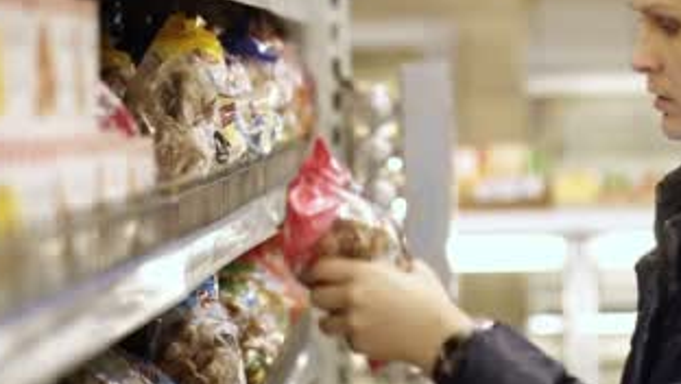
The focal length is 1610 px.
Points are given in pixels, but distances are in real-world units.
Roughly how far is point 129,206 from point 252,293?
3.37ft

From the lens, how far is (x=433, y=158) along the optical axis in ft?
8.75

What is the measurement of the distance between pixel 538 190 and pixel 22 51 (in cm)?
390

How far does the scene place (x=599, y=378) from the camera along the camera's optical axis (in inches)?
174

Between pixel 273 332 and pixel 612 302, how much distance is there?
2.74 metres

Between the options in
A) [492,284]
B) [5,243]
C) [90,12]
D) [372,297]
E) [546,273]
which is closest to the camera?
[5,243]

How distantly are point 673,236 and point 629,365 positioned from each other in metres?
0.15

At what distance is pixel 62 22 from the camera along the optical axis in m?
1.09

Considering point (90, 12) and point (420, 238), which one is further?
point (420, 238)

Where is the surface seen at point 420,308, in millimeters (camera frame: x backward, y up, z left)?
(-1456, -106, -72)

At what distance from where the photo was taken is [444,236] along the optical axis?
8.68ft

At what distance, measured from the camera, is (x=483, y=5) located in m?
6.91

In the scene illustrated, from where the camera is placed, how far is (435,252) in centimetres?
264

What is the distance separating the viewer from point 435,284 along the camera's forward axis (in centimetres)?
150

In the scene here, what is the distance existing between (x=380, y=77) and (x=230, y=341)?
17.3 ft

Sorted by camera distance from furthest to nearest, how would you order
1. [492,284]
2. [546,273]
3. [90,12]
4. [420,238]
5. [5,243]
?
1. [492,284]
2. [546,273]
3. [420,238]
4. [90,12]
5. [5,243]

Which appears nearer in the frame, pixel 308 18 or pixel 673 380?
pixel 673 380

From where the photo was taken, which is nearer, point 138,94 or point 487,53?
point 138,94

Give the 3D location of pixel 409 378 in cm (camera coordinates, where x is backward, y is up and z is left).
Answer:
(-266, -31, -11)

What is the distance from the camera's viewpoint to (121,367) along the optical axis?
5.19ft

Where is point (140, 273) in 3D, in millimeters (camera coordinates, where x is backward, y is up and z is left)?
(-1137, -57, 140)

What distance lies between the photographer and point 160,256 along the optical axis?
48.5 inches

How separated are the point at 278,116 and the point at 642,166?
4.75m
